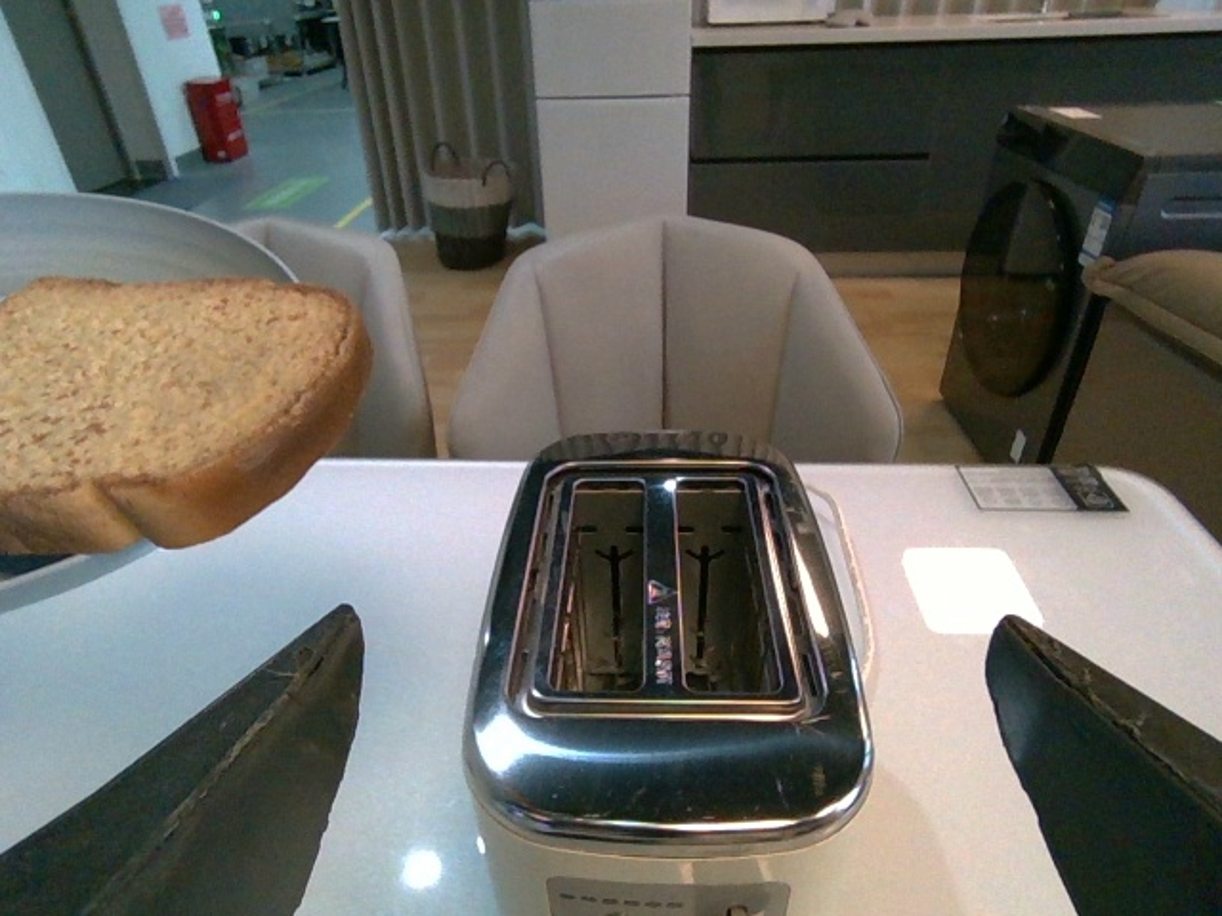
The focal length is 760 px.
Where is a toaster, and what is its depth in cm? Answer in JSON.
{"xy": [669, 752], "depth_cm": 27.0}
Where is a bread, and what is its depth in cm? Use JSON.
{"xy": [167, 409], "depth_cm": 19.7}
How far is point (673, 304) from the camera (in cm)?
90.5
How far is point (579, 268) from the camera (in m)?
0.886
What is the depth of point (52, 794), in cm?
47.8
